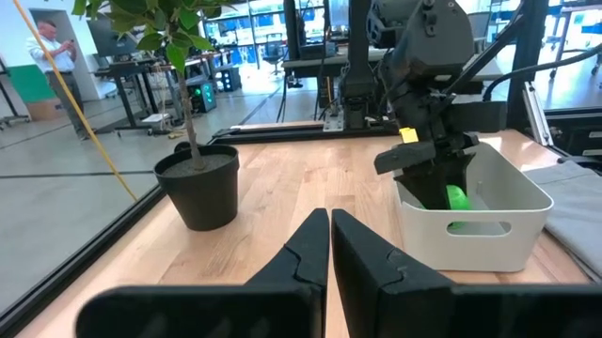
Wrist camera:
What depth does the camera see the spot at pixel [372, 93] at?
706 millimetres

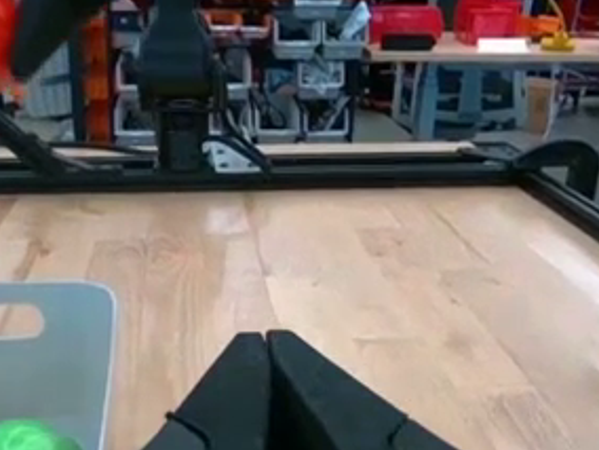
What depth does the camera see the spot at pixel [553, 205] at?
725 millimetres

